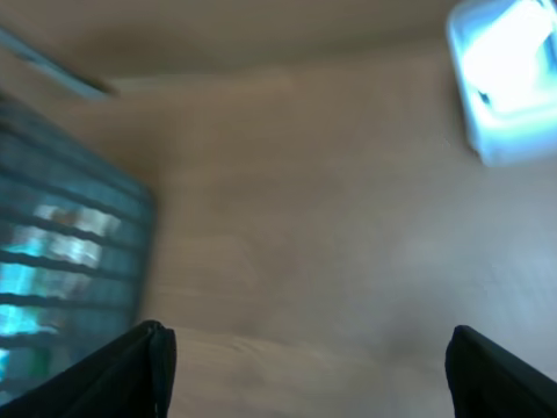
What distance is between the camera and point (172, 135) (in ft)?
1.926

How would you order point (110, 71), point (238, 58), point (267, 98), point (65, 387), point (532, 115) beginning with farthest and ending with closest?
1. point (110, 71)
2. point (238, 58)
3. point (267, 98)
4. point (532, 115)
5. point (65, 387)

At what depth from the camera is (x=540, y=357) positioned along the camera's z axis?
316 mm

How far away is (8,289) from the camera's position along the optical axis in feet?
1.170

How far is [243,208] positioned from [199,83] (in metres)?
0.232

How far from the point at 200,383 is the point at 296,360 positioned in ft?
0.412

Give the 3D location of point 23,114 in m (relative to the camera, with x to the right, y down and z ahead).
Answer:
(-0.241, -0.090, 0.376)

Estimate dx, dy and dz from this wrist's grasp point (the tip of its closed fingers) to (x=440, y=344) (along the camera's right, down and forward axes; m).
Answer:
(0.151, 0.098, 0.259)

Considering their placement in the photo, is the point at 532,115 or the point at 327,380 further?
the point at 327,380

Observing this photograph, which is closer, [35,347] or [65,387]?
[65,387]

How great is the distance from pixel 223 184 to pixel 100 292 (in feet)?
0.647

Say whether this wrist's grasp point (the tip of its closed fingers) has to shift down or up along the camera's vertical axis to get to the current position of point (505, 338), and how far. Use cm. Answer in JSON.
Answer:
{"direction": "down", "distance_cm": 8.6}

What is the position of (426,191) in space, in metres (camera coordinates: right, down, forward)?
(0.162, -0.020, 0.400)

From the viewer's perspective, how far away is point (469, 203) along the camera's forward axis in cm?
37.7

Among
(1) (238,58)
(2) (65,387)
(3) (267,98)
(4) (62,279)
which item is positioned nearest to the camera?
(2) (65,387)

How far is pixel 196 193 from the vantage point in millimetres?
535

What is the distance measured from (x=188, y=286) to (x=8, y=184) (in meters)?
0.225

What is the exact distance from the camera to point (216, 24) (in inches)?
20.48

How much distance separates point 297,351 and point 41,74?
67.6 cm

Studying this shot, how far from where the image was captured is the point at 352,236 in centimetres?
42.2

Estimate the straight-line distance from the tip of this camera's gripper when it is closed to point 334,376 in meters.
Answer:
0.329

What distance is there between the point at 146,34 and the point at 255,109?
20.4 cm

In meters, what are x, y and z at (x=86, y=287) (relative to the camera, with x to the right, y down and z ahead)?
(-0.212, 0.087, 0.435)

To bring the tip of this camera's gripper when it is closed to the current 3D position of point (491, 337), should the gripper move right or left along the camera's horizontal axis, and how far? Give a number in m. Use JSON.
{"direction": "right", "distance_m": 0.193}

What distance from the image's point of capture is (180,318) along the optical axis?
48.8cm

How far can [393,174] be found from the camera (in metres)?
0.421

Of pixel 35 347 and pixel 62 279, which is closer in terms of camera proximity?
pixel 35 347
